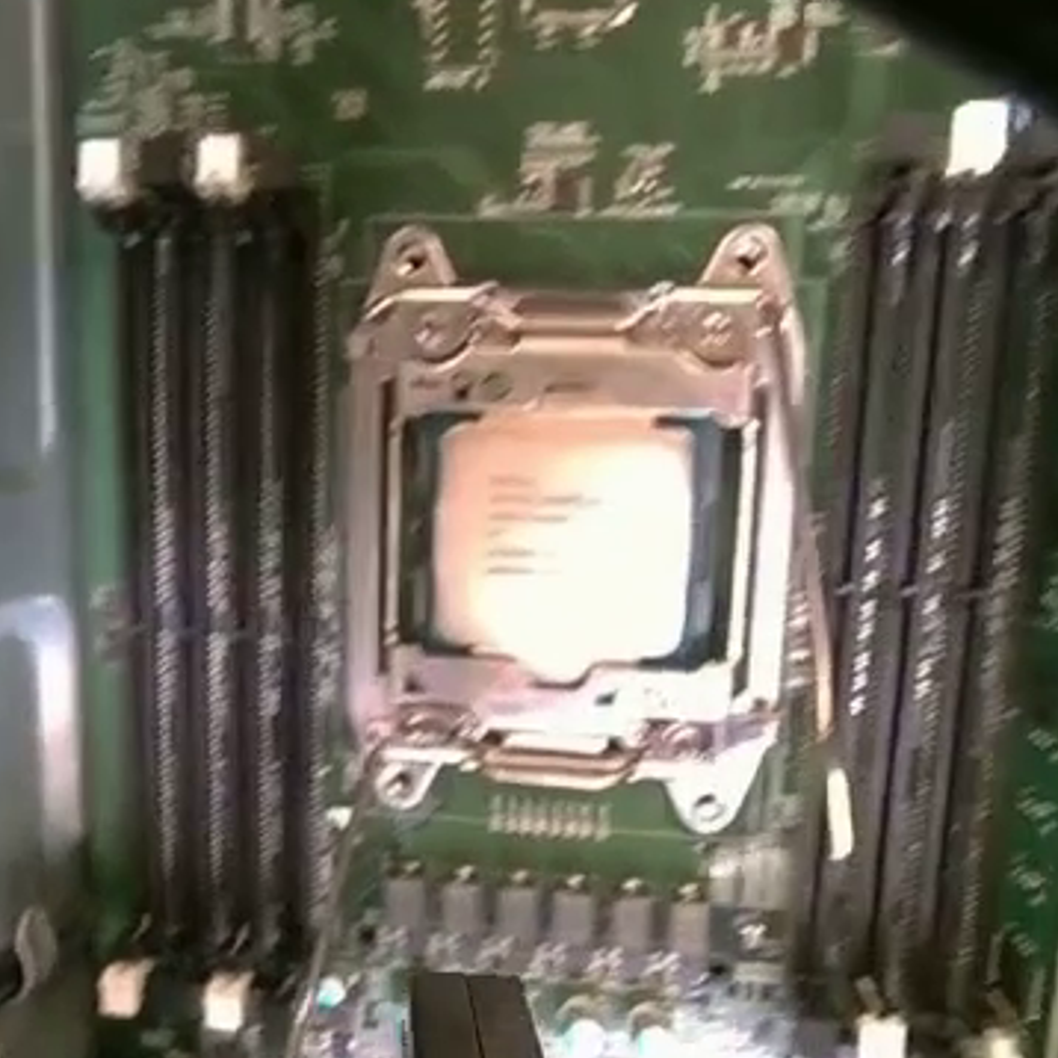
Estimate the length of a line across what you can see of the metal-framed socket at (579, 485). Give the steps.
True size ≈ 8.5 cm
Edges: (576, 294), (584, 790)
Size in the image = sqrt((584 - 576)^2 + (790 - 294)^2) = 496 px
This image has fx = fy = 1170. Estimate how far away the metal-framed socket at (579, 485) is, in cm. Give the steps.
Distance from the camera = focal length * true size / size in the image = 1170 * 8.5 / 496 = 20.1 cm
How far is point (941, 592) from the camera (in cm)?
19.2
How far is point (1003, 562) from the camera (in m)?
0.188
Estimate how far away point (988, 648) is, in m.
0.192
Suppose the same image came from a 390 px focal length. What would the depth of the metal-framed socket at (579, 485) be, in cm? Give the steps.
Distance from the camera = focal length * true size / size in the image = 390 * 8.5 / 496 = 6.7 cm
